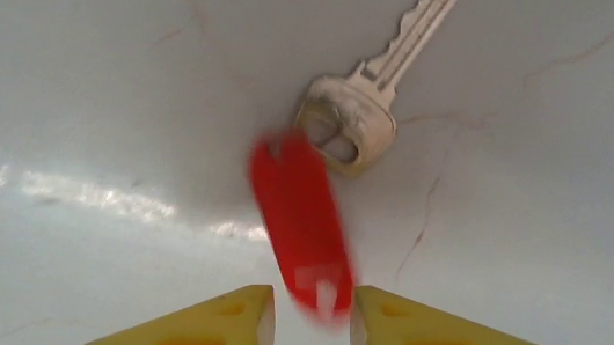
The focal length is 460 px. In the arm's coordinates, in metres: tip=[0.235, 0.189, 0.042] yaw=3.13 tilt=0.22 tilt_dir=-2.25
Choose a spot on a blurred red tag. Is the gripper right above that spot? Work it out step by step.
Blurred red tag: at (300, 220)
Where the gripper would land: (304, 268)
Gap right in the image ≈ 0.000 m
Gap up in the image ≈ 0.011 m
Image right, in the arm's axes = (cos(yaw), sin(yaw)) = (cos(3.13), sin(3.13)) = (-1.000, 0.012)
Image up, in the arm's axes = (-sin(yaw), cos(yaw)) = (-0.012, -1.000)
Move = gap right * image right + gap up * image up = 0.000 * (-1.000, 0.012) + 0.011 * (-0.012, -1.000) = (0.000, -0.011) m
Goal = tip + move = (0.235, 0.189) + (0.000, -0.011) = (0.235, 0.178) m
Distance to move = sqrt(0.000^2 + (-0.011)^2) = 0.011 m
Lined up (within 0.02 m)? 0.011 < 0.02, so yes
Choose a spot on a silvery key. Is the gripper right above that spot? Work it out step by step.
Silvery key: at (385, 88)
Where the gripper would land: (304, 268)
Gap right in the image ≈ 0.022 m
Gap up in the image ≈ 0.040 m
Image right, in the arm's axes = (cos(yaw), sin(yaw)) = (cos(3.13), sin(3.13)) = (-1.000, 0.012)
Image up, in the arm's axes = (-sin(yaw), cos(yaw)) = (-0.012, -1.000)
Move = gap right * image right + gap up * image up = 0.022 * (-1.000, 0.012) + 0.040 * (-0.012, -1.000) = (-0.022, -0.040) m
Goal = tip + move = (0.235, 0.189) + (-0.022, -0.040) = (0.213, 0.149) m
Distance to move = sqrt((-0.022)^2 + (-0.040)^2) = 0.046 m
Lined up (within 0.02 m)? 0.046 >= 0.02, so no
